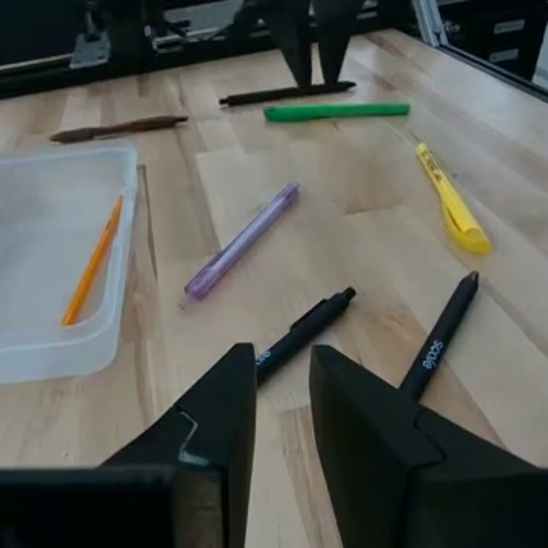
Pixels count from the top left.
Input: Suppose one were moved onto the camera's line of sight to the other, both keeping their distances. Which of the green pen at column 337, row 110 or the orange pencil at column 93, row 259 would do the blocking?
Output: The orange pencil.
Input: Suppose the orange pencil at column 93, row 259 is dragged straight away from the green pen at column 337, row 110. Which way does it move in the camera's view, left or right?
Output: Left.
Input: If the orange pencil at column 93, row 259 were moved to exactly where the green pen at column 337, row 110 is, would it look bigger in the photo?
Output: No.
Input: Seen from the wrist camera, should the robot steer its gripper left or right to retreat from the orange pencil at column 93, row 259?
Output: Right.
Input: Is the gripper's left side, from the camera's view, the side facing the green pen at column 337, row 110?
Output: No.
